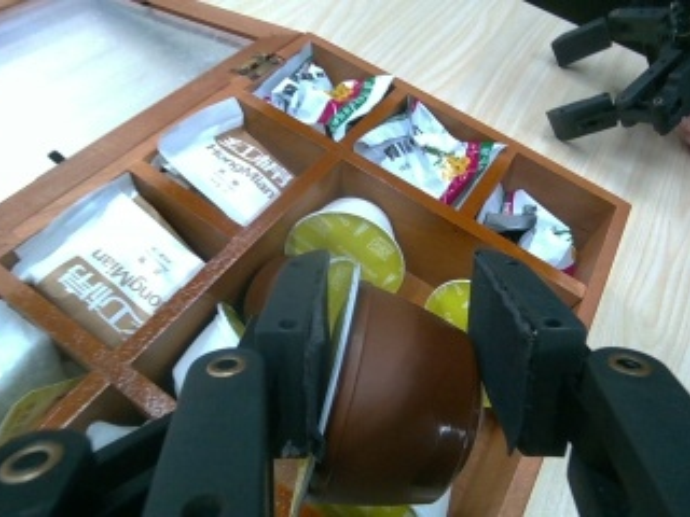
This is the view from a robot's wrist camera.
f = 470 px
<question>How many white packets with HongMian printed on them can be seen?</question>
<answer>Two</answer>
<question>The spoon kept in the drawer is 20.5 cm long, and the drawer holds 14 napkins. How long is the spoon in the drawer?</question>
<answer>20.5 cm</answer>
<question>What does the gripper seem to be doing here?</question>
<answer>It seems to be picking up a capsule from a compartment or putting it in.</answer>
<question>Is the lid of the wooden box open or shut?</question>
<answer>It's open</answer>
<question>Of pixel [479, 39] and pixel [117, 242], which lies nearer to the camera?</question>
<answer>Pixel [117, 242] is nearer the lens.</answer>
